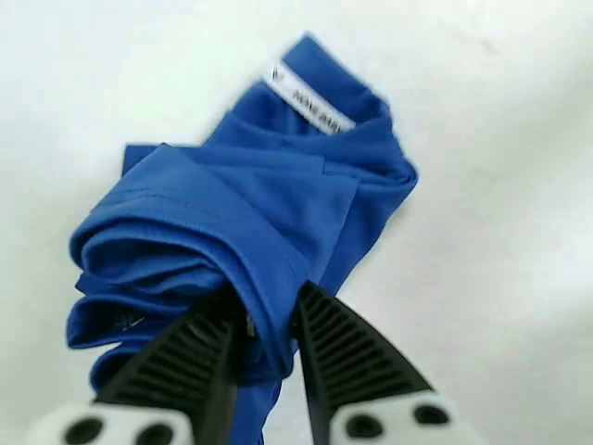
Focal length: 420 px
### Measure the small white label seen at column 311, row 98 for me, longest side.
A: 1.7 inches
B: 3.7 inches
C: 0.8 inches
A: 1.7 inches

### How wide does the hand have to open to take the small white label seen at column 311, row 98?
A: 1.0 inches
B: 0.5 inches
B: 0.5 inches

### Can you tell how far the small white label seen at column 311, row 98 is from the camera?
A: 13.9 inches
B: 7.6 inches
B: 7.6 inches

